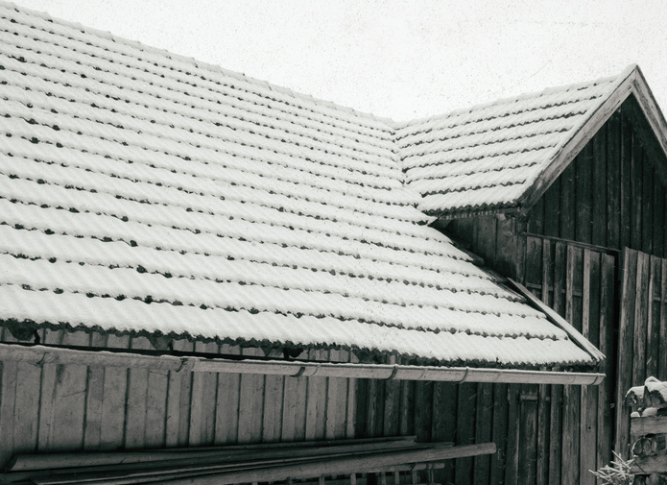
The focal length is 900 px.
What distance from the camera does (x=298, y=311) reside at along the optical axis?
7165 mm

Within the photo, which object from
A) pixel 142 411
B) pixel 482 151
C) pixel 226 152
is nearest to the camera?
pixel 142 411

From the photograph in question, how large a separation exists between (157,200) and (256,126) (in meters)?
3.18

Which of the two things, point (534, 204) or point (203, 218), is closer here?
point (203, 218)

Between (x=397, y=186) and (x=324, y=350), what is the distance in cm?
469

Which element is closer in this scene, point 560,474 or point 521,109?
point 560,474

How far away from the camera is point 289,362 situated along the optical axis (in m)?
6.68

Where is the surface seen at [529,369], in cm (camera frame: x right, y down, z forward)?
(186, 120, 845)

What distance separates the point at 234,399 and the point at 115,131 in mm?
3031

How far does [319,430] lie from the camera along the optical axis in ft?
25.3

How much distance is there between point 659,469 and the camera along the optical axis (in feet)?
20.2

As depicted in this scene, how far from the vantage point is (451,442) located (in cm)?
859

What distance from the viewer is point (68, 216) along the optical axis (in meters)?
6.82

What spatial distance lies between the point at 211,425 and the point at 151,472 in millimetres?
712

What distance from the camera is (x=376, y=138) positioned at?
41.8 ft

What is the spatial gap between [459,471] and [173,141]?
4.32 metres

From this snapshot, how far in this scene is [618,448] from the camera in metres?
10.4

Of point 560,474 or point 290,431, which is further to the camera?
point 560,474

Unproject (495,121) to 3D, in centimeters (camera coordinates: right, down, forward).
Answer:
(214, -157, 1211)

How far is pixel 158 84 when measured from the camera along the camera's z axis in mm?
10410

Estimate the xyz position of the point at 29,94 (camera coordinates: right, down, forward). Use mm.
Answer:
(-2783, -1334, 8464)

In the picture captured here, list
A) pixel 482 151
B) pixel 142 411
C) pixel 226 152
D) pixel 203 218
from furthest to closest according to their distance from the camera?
pixel 482 151
pixel 226 152
pixel 203 218
pixel 142 411

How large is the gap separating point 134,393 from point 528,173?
18.1ft
